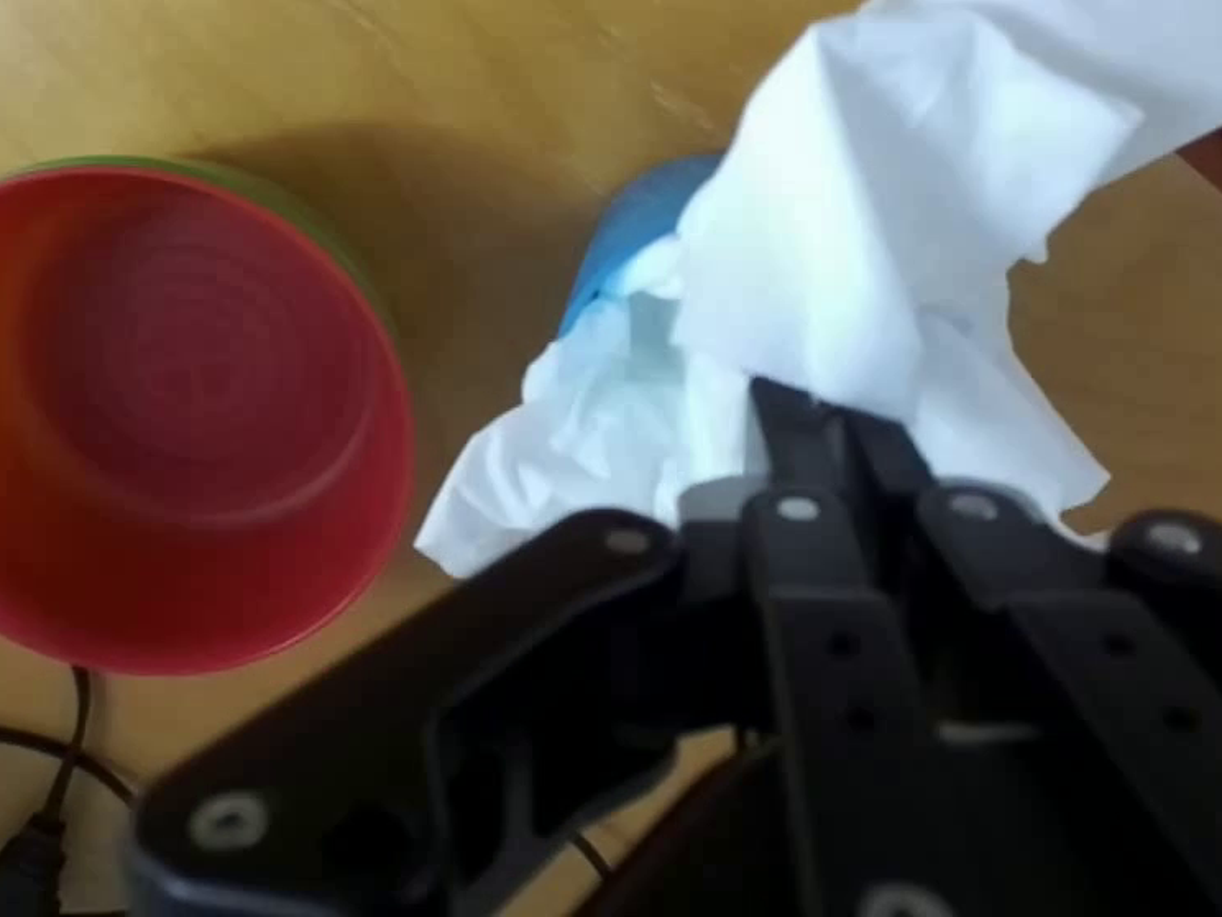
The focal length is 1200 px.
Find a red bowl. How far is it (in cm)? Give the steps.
Position in the image: (191, 391)
Edges: (125, 166), (125, 674)
Apparent size = 674 - 166 = 508 px
Physical size ≈ 11.5 cm
Distance = focal length · physical size / apparent size = 1200 · 11.5 / 508 = 27.2 cm
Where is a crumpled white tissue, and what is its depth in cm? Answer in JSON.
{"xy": [897, 178], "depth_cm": 15.7}
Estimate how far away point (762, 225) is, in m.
0.16
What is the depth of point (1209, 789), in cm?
8.0
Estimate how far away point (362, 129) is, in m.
0.28
